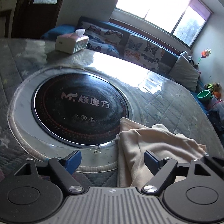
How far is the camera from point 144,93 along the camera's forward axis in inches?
15.96

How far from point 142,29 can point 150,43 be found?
0.80m

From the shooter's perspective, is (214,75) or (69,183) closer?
(69,183)

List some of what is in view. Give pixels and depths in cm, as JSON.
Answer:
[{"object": "quilted table", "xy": [172, 106], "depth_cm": 42.4}]

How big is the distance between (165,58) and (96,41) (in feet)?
3.82

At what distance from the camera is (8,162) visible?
126 mm

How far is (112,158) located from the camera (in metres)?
0.20

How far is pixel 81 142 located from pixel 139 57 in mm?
1755

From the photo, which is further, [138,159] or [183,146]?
[183,146]

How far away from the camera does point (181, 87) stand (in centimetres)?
65.7

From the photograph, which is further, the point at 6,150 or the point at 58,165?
the point at 6,150

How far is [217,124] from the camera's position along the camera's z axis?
3.993 ft

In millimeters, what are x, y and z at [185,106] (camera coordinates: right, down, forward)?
(315, -29, 484)

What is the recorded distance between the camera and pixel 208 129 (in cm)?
44.2

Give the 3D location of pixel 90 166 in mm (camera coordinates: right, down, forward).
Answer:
(-32, 82, 179)

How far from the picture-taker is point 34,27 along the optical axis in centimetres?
149.4

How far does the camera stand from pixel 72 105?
0.26 m

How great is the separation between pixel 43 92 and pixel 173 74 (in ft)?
7.14
